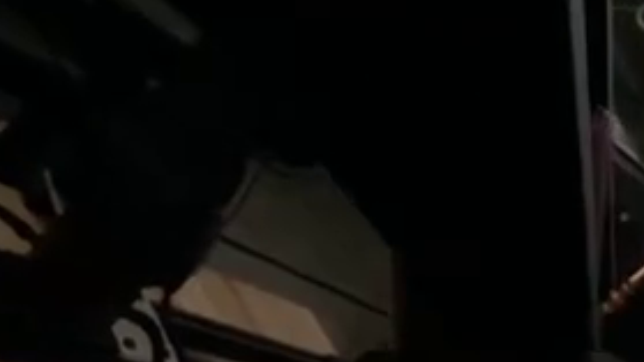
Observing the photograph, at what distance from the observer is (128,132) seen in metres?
0.414

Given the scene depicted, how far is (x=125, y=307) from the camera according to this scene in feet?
1.586

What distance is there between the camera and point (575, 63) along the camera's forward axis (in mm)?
70

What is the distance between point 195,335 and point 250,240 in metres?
2.988

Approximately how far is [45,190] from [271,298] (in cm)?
27.9

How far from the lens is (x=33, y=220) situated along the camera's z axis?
55.8 cm

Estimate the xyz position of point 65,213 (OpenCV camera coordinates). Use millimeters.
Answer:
(-148, 20, 459)

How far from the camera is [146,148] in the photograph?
41.3 centimetres

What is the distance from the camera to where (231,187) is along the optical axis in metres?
0.434

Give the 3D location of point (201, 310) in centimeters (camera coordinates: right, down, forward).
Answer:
(-10.0, 11.1, 64.4)

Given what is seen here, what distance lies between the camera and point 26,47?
661 millimetres

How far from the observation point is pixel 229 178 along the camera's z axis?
43.2cm

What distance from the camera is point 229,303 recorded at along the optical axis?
2.328ft

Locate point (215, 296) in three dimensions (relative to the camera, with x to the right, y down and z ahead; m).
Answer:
(-0.095, 0.106, 0.691)
